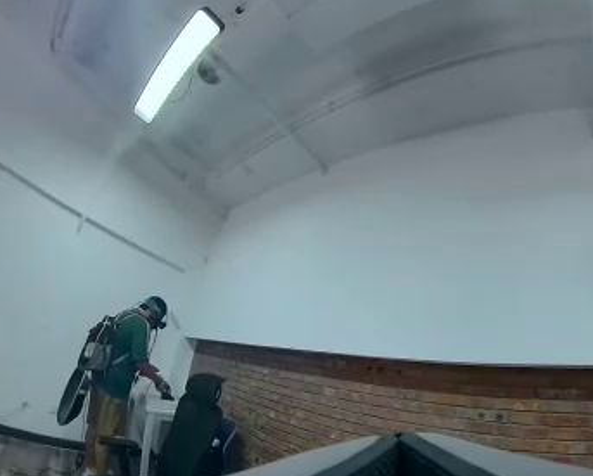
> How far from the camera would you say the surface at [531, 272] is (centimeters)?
86.0
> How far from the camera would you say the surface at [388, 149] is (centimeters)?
217.4
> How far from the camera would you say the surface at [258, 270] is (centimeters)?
249.5
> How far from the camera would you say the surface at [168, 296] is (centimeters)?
315.0
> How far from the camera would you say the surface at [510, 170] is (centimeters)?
124.0
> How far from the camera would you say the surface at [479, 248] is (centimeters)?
111.8
